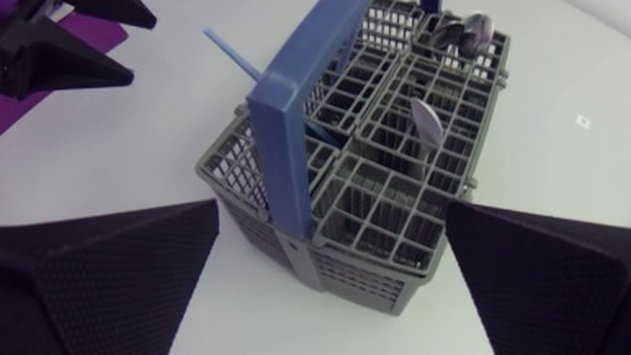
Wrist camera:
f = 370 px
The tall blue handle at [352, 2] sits 5 inches from the camera.
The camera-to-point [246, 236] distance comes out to 12 inches.
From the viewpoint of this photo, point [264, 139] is 5 inches away.
